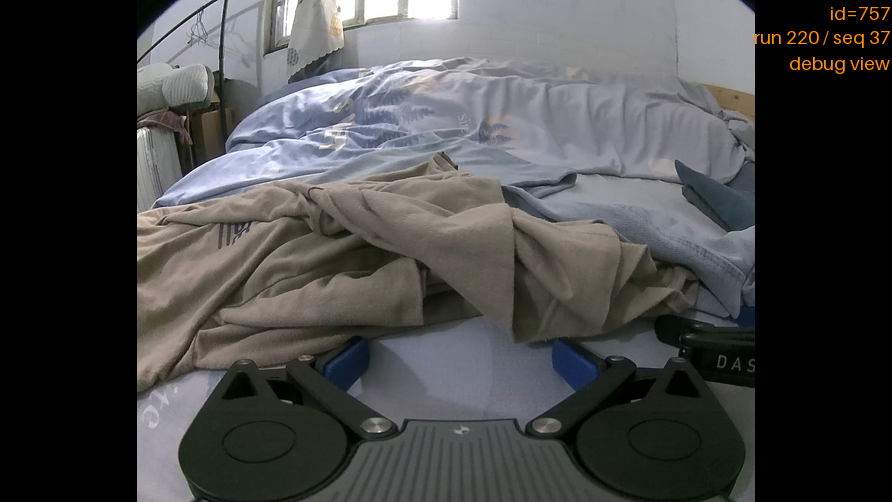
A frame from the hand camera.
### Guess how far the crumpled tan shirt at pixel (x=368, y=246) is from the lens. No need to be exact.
7 in

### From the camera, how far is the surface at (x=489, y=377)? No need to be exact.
5 in

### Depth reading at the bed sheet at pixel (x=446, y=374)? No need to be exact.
5 in

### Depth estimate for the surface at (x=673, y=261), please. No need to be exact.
6 in

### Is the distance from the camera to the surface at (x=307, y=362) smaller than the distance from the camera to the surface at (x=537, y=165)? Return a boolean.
true

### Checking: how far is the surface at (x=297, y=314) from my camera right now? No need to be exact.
5 in

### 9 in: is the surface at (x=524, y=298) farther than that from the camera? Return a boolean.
false

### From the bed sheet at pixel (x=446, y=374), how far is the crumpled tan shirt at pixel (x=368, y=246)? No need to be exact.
4 in

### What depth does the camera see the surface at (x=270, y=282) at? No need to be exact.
6 in

